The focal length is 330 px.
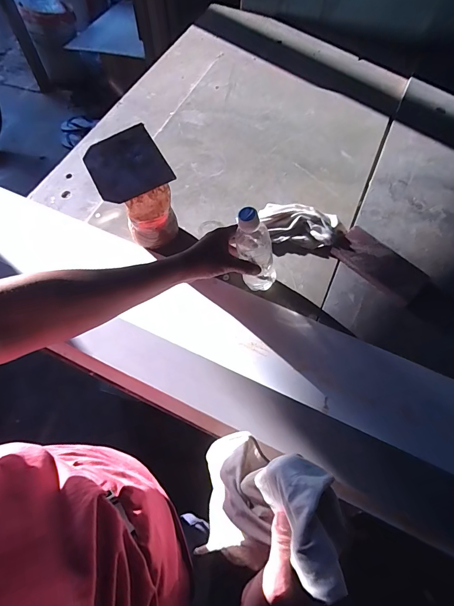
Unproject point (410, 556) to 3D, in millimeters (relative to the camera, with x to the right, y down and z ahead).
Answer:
(660, 914, 1197)

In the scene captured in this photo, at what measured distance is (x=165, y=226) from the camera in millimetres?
624

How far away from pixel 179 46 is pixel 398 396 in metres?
1.106

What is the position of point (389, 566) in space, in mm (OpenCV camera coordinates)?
(593, 964, 1215)

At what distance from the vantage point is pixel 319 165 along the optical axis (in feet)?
2.560

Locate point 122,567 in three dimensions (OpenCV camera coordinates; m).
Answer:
(-0.091, 0.231, 0.291)

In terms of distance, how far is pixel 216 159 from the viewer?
30.99 inches

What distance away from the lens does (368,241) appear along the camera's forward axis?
0.667 m

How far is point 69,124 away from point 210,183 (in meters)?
1.619

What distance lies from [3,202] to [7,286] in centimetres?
51.7

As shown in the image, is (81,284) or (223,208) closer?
(81,284)

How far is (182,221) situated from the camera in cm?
69.6

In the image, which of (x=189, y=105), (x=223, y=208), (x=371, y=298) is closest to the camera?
(x=371, y=298)

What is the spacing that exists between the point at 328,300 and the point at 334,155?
390mm

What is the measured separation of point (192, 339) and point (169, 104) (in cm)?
66.4

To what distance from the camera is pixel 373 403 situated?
0.541 metres

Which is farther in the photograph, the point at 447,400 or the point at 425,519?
the point at 447,400

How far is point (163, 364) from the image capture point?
21.53 inches

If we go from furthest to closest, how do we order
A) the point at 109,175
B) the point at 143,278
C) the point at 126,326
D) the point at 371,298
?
the point at 371,298, the point at 126,326, the point at 109,175, the point at 143,278

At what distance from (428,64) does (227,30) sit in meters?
0.647

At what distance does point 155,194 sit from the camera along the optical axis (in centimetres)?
56.1

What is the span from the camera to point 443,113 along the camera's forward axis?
84.7 centimetres

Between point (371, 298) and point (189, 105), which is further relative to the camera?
point (189, 105)
